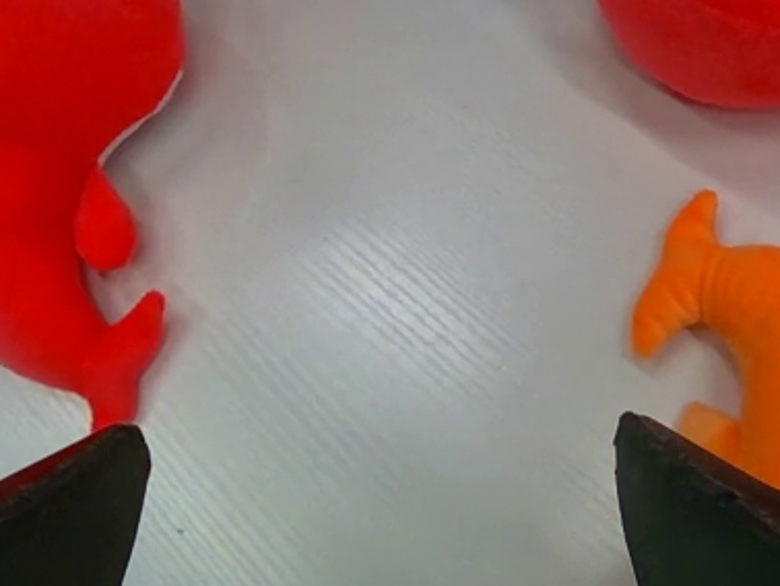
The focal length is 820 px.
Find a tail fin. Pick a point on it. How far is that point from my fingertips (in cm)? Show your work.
Where the fingertips would meet: pixel (378, 440), depth ≈ 14.9 cm
Tail fin: pixel (665, 308), depth ≈ 29.6 cm
Forward = object depth - fingertip depth = 29.6 - 14.9 = 14.7 cm
Right of the fingertips ≈ 9.9 cm
Down from the fingertips ≈ -2.9 cm
Straight-line distance = sqrt(forward^2 + right^2 + down^2) = sqrt(14.7^2 + 9.9^2 + (-2.9)^2) = 18.0 cm
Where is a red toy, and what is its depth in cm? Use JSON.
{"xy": [27, 44], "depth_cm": 28.5}
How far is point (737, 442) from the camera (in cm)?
26.7
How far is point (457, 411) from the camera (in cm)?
31.5
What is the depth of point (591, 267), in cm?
32.0
